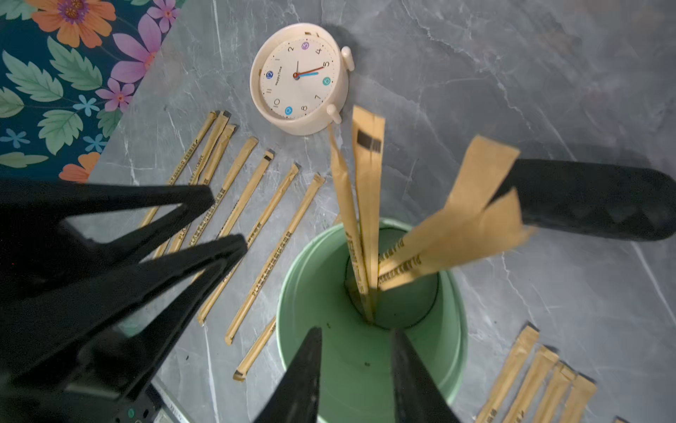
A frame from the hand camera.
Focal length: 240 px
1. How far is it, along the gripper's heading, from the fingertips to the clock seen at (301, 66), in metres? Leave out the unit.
0.278
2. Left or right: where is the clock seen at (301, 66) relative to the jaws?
left
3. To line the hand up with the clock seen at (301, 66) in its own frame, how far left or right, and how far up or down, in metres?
left by 0.063 and up by 0.101
